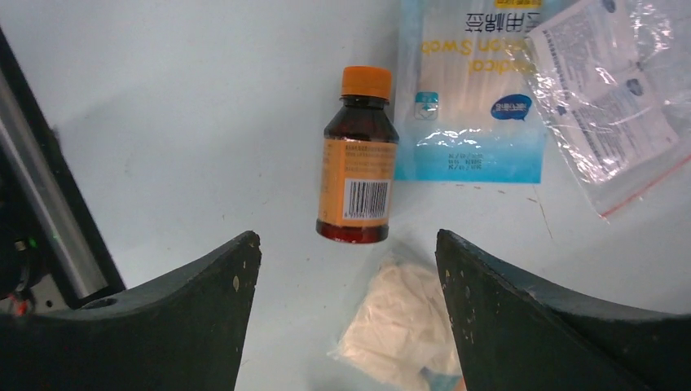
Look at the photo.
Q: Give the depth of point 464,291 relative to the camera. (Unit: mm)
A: 112 millimeters from the camera.
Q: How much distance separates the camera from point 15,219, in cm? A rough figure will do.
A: Around 27 centimeters.
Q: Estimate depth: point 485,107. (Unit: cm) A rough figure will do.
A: 21 centimeters.
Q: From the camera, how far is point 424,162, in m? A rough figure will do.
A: That's 0.23 meters.
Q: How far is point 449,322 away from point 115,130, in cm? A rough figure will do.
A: Straight line: 28 centimeters.
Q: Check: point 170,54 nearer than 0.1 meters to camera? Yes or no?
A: No
